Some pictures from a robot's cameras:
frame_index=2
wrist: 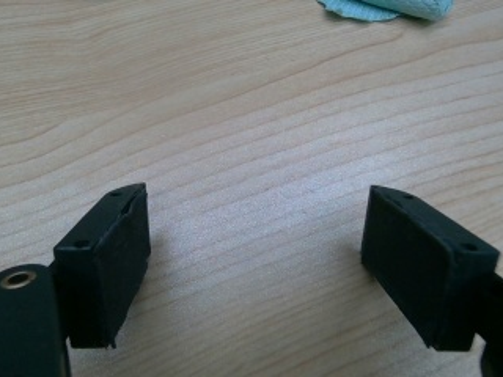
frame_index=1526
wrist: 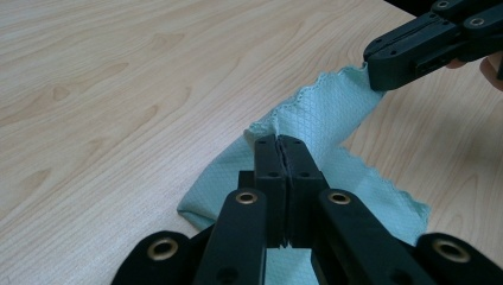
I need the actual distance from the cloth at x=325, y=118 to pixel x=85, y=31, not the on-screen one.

Roughly 0.249 m.

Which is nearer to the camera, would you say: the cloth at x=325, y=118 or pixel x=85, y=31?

The cloth at x=325, y=118.

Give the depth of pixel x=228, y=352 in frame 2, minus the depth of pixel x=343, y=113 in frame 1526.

-0.040 m.

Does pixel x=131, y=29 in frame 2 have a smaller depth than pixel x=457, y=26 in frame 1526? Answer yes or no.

No.

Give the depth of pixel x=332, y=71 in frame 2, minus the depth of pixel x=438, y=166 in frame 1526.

-0.067 m.

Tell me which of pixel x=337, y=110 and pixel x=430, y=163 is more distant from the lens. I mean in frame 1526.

Pixel x=430, y=163.

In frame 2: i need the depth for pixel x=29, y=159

Roughly 0.116 m.

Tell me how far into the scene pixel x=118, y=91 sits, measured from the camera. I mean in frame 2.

Roughly 0.136 m.

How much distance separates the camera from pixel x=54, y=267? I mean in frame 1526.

Roughly 0.136 m.

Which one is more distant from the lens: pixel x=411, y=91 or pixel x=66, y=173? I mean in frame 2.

Pixel x=411, y=91.

